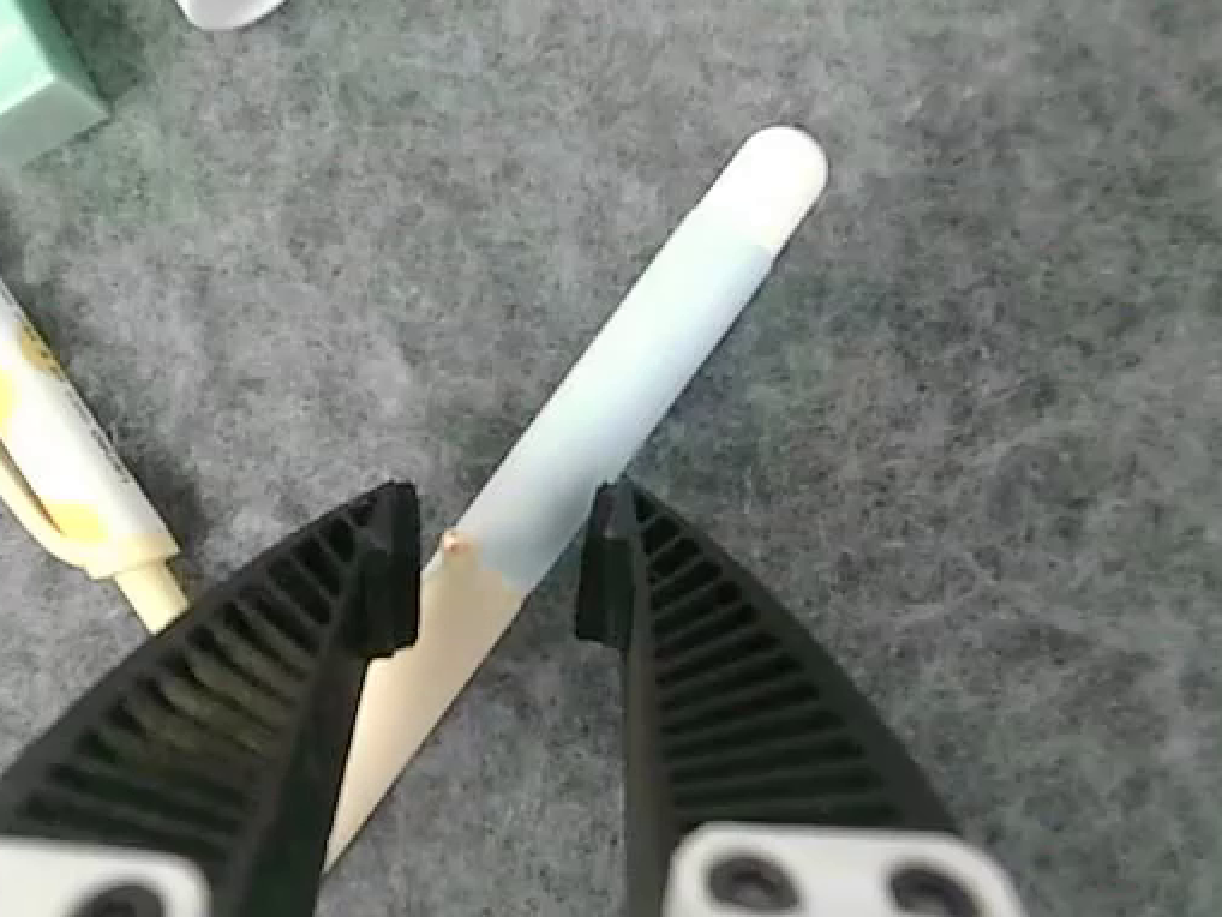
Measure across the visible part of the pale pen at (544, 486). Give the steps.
Physical size: about 1.2 cm
Opposite edges: (505, 457), (584, 515)
Size in pixels = sqrt((584 - 505)^2 + (515 - 457)^2) = 98 px
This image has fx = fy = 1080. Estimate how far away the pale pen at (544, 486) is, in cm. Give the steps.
Distance from the camera = focal length * physical size / size in pixels = 1080 * 1.2 / 98 = 13.2 cm
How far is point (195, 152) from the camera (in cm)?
15.1
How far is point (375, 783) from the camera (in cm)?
13.4
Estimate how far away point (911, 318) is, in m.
0.141
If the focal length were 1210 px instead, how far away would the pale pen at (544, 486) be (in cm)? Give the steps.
Distance from the camera = focal length * physical size / size in pixels = 1210 * 1.2 / 98 = 14.8 cm
